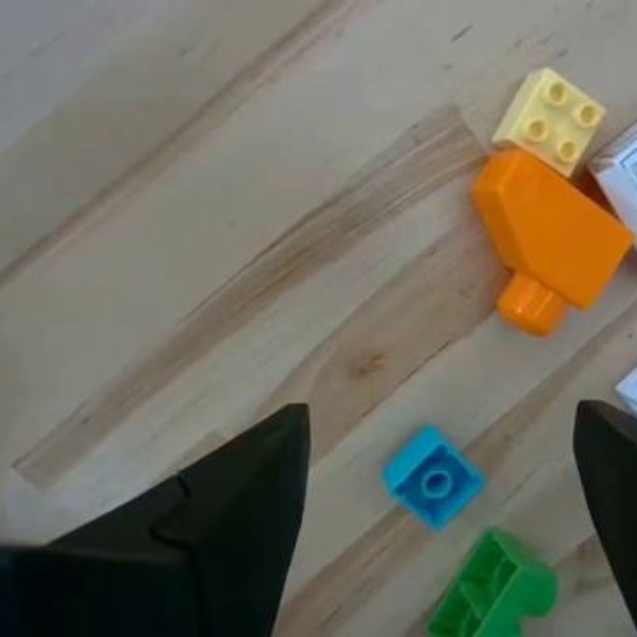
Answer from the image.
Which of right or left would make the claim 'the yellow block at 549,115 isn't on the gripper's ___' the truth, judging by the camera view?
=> left
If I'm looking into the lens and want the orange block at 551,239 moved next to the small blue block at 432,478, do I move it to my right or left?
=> right
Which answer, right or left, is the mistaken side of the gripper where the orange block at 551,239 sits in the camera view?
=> left
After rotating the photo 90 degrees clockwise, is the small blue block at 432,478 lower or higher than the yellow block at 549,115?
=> higher
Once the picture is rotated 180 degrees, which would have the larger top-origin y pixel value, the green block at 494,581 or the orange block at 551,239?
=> the orange block
